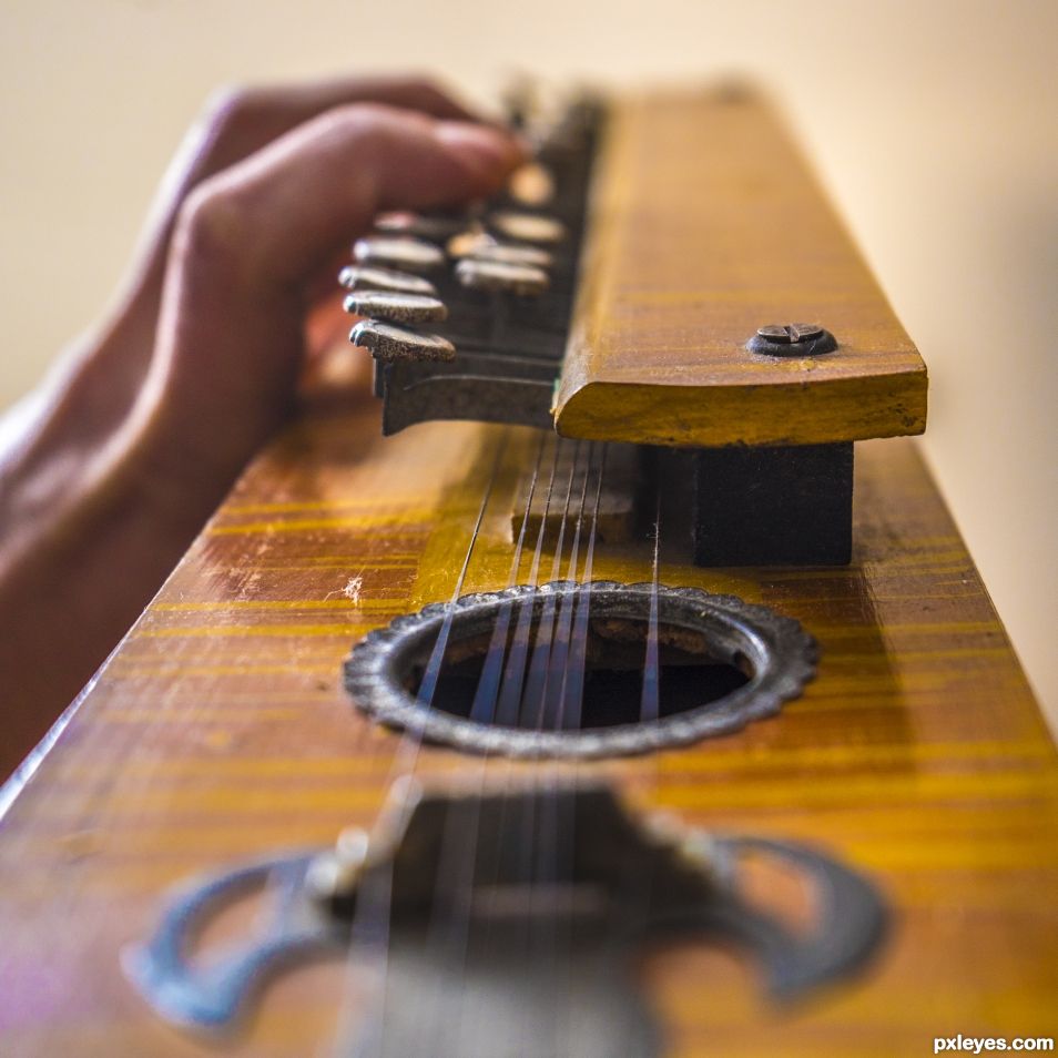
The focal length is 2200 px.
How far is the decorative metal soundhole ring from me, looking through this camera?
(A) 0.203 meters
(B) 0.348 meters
(B)

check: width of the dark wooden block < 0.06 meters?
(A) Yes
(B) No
(A)

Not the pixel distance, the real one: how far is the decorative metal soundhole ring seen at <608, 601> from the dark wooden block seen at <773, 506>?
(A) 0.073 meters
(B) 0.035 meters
(B)

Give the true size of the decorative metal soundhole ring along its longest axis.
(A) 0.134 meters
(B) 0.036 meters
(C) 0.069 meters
(C)

